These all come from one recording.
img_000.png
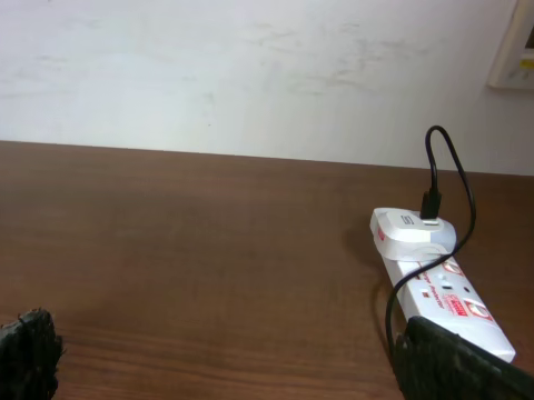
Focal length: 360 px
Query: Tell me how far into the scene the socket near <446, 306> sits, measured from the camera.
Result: 0.315 m
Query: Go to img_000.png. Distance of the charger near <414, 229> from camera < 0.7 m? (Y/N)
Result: Y
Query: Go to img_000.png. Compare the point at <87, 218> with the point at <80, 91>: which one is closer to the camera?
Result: The point at <87, 218>
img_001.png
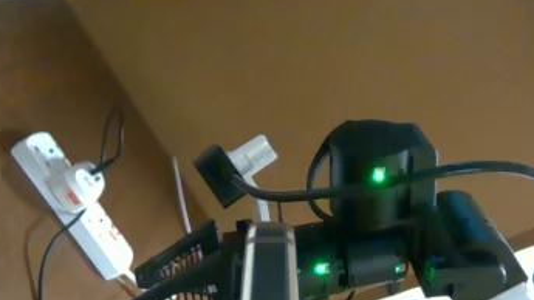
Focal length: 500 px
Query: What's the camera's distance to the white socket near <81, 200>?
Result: 0.596 m
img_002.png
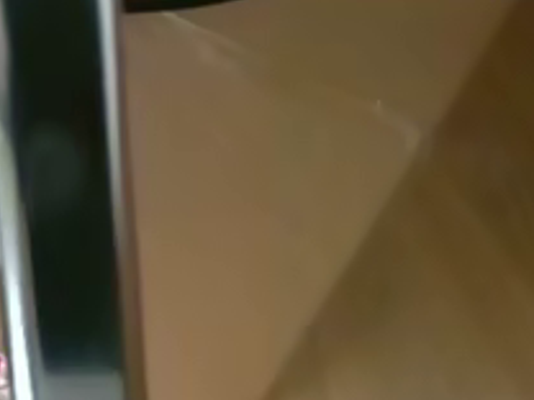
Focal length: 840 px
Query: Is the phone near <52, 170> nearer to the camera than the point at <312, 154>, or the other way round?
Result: The phone near <52, 170>
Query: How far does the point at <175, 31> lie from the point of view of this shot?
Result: 0.734 m
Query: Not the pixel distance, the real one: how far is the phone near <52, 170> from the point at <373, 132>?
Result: 0.734 m
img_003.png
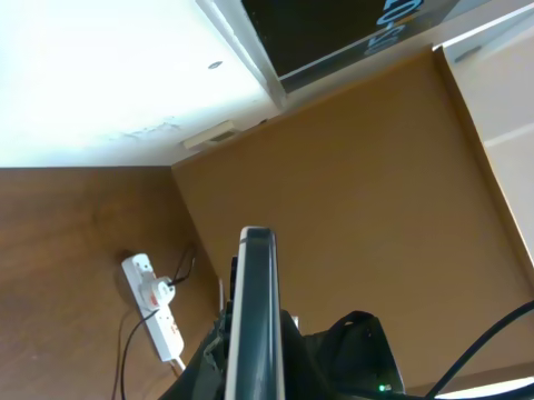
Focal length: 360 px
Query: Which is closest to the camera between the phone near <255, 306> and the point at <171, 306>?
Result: The phone near <255, 306>
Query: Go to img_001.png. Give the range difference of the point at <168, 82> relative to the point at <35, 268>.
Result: 0.446 m
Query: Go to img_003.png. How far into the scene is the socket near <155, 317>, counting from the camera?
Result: 0.660 m
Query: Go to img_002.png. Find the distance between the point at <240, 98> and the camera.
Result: 0.761 m
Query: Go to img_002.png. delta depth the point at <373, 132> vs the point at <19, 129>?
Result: 0.725 m
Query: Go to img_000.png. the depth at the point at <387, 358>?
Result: 0.294 m
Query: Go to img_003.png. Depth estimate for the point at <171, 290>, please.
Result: 0.681 m
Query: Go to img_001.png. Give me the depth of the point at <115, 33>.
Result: 0.969 m
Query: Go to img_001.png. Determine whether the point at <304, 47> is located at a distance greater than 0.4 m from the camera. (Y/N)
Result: Y
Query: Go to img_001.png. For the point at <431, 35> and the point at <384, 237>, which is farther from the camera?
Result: The point at <431, 35>
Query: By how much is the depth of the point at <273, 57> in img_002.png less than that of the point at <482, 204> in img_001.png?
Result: 0.232 m
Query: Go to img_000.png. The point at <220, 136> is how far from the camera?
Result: 0.606 m
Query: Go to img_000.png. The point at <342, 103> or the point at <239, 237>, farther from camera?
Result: The point at <342, 103>
